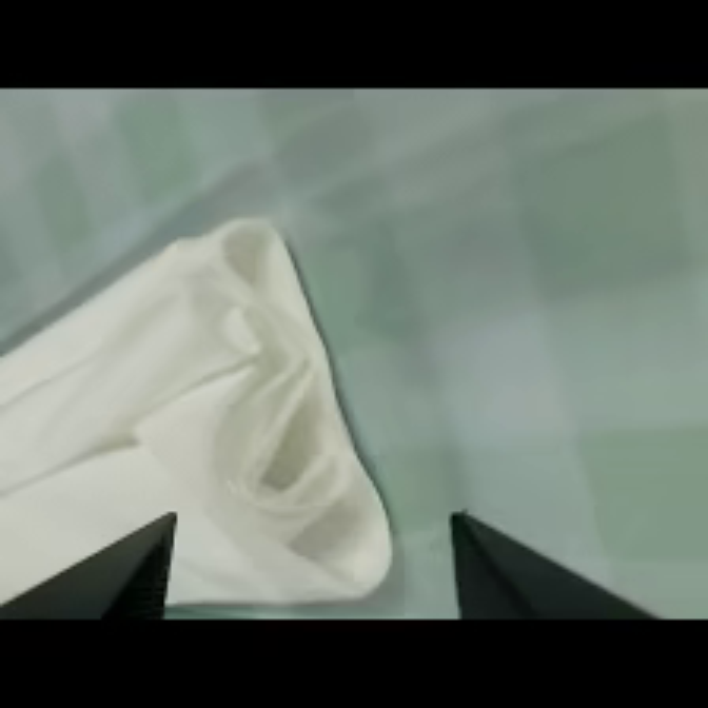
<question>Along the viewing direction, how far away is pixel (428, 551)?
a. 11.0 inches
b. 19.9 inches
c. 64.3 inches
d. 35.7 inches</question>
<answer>a.</answer>
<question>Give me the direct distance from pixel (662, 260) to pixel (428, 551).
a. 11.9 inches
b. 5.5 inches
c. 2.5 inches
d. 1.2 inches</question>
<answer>b.</answer>
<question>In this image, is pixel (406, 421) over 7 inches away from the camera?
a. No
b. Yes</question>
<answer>b.</answer>
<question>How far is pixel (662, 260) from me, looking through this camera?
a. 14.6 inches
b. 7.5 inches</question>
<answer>b.</answer>
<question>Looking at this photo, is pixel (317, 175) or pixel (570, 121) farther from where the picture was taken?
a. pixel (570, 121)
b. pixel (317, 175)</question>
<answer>b.</answer>
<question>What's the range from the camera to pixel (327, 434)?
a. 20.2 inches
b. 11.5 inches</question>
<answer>b.</answer>
